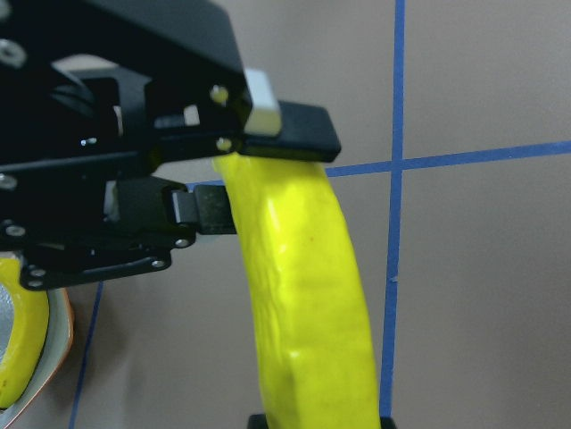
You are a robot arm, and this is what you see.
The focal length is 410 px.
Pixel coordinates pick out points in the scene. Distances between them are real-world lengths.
A straight line from point <549, 90> to point <147, 168> would be 34cm long.
The depth offset of point <293, 105> relative to point <283, 285> is 2cm.
The distance of point <440, 382> from point <193, 29> is about 31cm.
